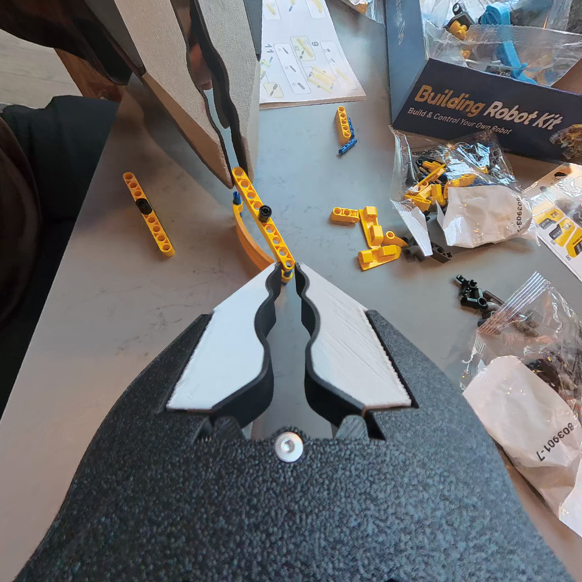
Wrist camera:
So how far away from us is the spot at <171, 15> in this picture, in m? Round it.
roughly 0.12m
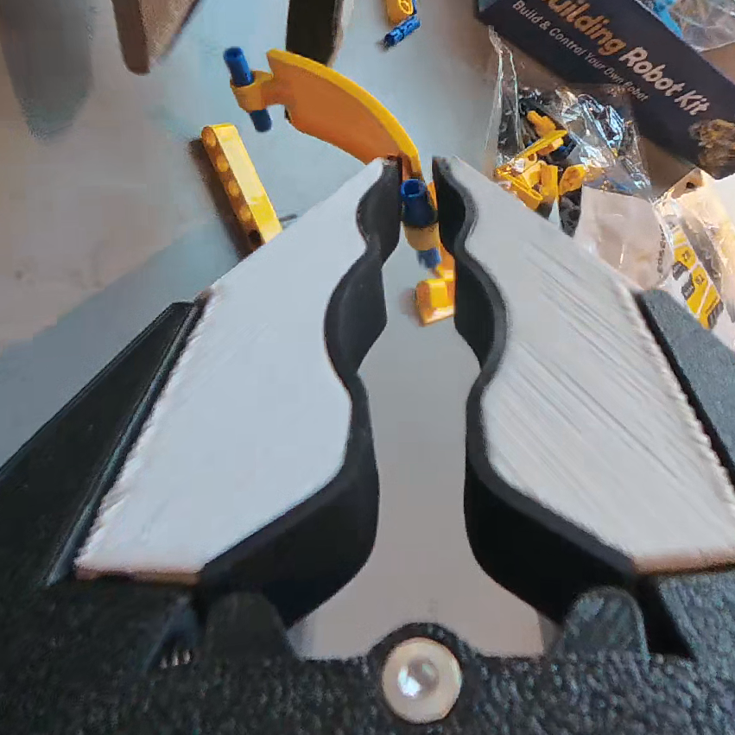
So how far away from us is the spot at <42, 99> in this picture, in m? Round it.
roughly 0.18m
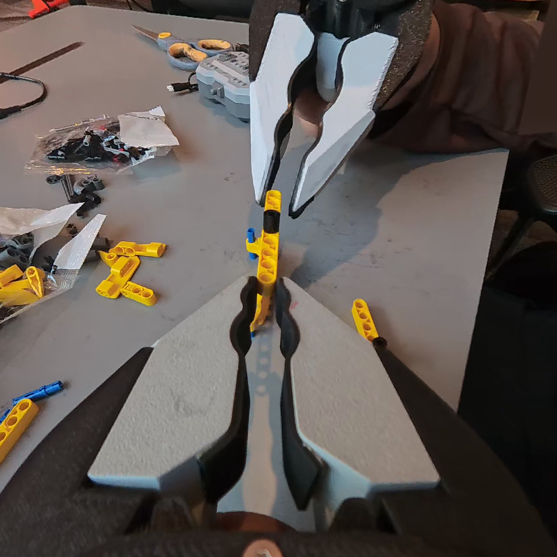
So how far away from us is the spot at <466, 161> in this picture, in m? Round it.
roughly 0.33m
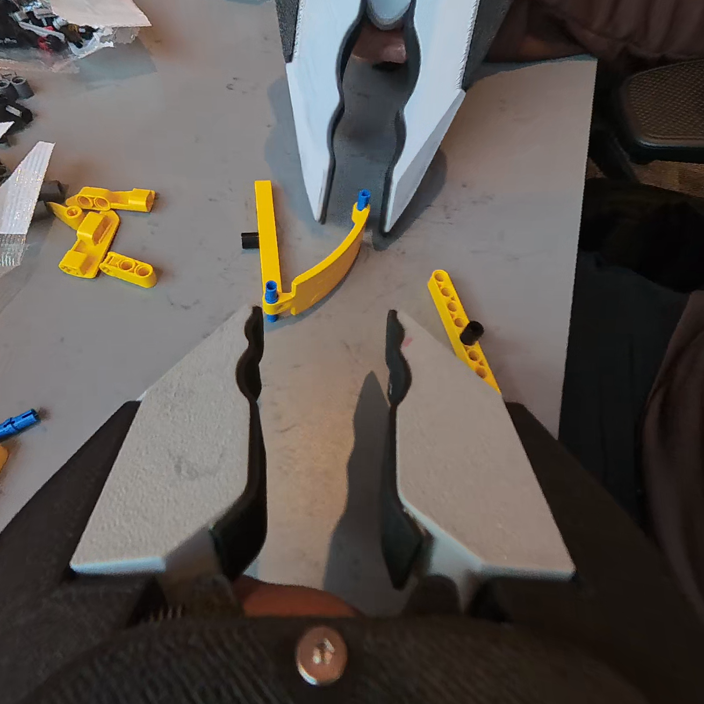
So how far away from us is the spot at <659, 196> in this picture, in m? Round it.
roughly 0.62m
